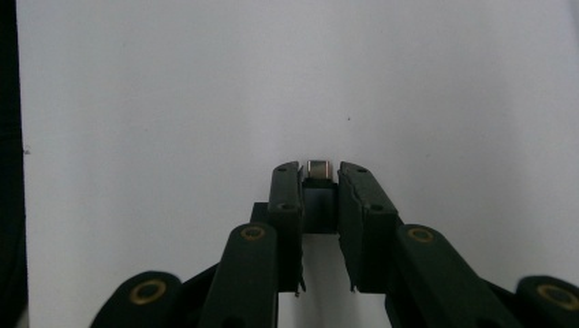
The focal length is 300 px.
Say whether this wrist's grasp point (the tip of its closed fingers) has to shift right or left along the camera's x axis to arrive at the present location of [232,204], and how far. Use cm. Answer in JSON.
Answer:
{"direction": "left", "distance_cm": 3.0}

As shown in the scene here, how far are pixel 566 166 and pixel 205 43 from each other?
5.66 inches

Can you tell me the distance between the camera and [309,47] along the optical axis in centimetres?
11.7

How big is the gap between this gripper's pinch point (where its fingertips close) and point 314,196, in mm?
23

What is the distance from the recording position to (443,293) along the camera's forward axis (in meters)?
0.05

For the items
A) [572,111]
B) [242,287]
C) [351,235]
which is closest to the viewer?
[242,287]

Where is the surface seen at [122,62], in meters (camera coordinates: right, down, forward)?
(-0.068, -0.042, 0.121)

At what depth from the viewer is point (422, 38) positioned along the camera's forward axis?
4.51 inches

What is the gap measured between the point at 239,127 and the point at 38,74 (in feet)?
0.29

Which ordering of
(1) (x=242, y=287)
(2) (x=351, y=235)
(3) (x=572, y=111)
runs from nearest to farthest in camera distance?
(1) (x=242, y=287) → (2) (x=351, y=235) → (3) (x=572, y=111)

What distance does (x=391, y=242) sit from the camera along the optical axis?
0.229 ft

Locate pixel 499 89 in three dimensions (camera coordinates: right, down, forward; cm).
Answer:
(8.0, -2.8, 11.1)

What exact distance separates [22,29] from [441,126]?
0.579 ft

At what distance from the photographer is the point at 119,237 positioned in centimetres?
11.5

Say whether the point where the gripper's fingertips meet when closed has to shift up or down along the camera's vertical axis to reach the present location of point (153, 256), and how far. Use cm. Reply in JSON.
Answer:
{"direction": "down", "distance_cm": 2.7}

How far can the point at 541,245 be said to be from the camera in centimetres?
10.5

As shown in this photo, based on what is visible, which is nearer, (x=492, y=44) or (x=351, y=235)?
(x=351, y=235)

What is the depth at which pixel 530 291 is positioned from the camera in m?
0.05

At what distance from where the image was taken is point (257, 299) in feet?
0.16

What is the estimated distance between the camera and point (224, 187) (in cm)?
11.4

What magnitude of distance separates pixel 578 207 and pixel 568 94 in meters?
0.04

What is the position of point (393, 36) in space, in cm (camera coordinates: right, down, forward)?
(4.1, -5.0, 11.5)

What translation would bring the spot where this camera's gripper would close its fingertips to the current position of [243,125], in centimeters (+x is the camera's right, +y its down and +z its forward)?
(-2.6, -2.4, 0.3)

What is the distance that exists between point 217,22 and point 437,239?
11.1cm

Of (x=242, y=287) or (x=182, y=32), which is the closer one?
(x=242, y=287)

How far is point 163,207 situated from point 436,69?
118mm
